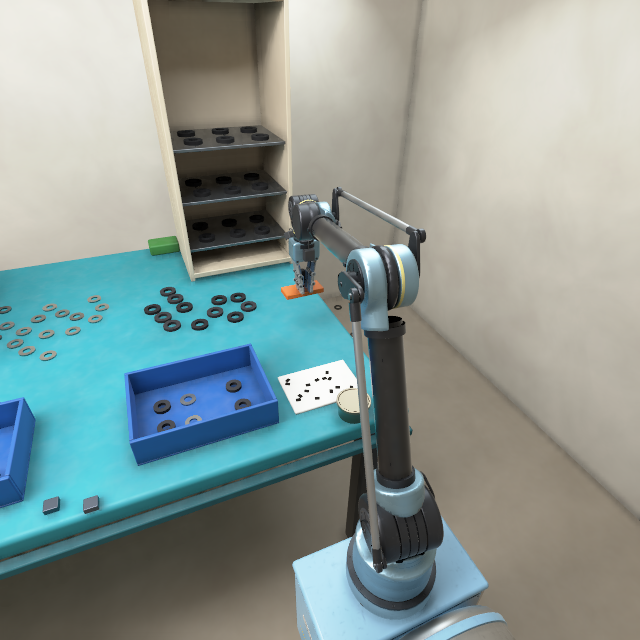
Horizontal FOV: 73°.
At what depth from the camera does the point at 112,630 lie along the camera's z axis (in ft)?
4.62

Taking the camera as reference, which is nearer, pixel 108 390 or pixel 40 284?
pixel 108 390

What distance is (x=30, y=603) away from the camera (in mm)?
1469

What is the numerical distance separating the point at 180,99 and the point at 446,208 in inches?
58.83

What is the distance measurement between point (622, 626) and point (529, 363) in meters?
1.06

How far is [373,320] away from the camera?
0.75 meters

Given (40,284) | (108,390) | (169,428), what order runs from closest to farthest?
(169,428)
(108,390)
(40,284)

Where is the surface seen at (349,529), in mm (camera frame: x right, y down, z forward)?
(111, 788, 1615)

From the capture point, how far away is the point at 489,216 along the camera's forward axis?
215.4cm

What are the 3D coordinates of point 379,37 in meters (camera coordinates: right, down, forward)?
(0.316, -1.502, 2.283)

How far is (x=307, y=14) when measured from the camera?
82.46 inches

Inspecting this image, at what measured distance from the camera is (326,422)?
3.809 ft

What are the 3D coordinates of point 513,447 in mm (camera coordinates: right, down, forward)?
(920, 606, 2041)

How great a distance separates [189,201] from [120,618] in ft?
4.81

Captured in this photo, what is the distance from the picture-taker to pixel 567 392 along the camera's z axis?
1.94m

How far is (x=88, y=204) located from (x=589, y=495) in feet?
8.85

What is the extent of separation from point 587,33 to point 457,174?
83.6 cm

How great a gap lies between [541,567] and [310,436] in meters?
1.15

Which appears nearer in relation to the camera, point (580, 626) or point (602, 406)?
point (580, 626)

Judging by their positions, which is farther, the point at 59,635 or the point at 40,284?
the point at 40,284

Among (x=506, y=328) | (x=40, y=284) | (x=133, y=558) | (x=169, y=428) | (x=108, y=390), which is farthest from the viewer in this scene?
(x=506, y=328)

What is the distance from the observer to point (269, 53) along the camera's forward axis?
158.5cm

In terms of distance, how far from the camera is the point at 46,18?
5.710 ft
